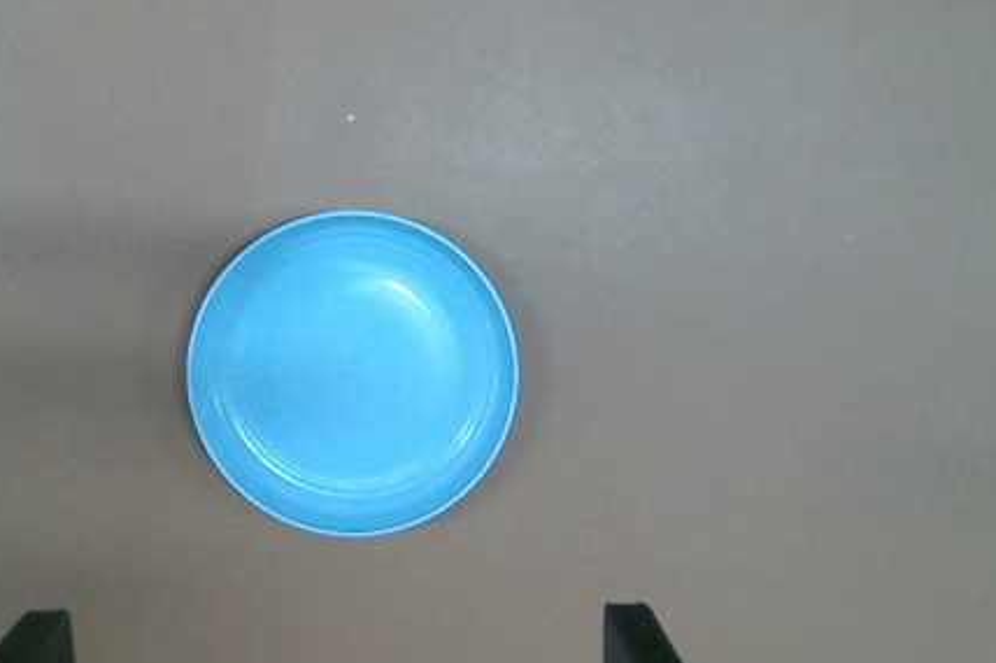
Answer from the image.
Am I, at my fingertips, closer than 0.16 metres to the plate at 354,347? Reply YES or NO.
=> NO
